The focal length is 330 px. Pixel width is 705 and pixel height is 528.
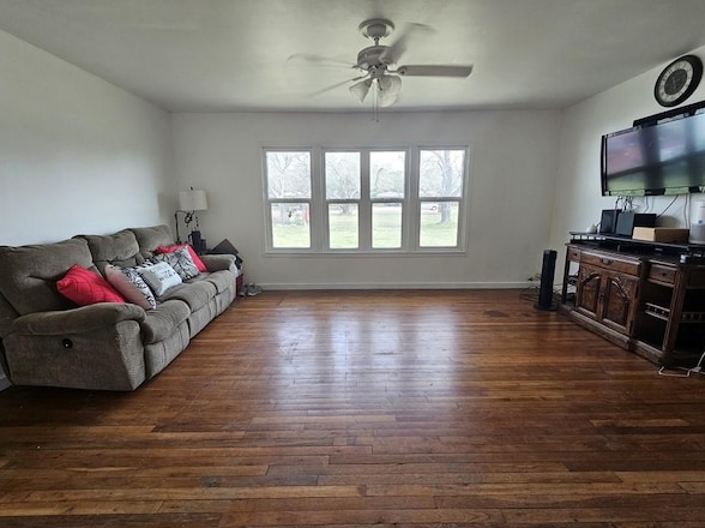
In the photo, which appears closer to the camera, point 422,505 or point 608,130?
point 422,505

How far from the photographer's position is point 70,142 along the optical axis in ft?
9.97

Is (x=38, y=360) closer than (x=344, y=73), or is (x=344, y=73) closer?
(x=38, y=360)

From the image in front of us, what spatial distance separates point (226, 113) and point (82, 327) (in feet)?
11.8

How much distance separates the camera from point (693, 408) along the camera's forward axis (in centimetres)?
215

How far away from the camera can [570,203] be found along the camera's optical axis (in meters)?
4.51

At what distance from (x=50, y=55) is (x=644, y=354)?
569 centimetres

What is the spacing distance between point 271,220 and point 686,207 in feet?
15.6

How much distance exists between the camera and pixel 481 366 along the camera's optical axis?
2714 millimetres

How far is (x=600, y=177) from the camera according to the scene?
12.7 feet

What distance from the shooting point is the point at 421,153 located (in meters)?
4.84

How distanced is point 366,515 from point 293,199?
13.8ft

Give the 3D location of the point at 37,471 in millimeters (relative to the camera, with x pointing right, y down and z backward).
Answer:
(-1621, 1065, -1708)

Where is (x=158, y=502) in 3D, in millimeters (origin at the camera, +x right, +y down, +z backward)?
(-895, 1100, -1530)

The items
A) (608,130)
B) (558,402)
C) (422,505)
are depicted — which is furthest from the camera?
(608,130)

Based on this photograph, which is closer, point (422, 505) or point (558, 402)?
point (422, 505)

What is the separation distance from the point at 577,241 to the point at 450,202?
1.78 meters

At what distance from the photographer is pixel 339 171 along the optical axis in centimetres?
492

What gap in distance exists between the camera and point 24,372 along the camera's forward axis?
231 centimetres

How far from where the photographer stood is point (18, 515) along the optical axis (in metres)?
1.46

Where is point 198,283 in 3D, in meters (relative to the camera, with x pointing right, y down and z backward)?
(-1.61, 0.21, -3.45)

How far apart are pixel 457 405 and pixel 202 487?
1570 millimetres

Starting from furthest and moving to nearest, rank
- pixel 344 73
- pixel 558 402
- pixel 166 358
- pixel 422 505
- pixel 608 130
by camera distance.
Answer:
pixel 608 130 > pixel 344 73 > pixel 166 358 > pixel 558 402 > pixel 422 505
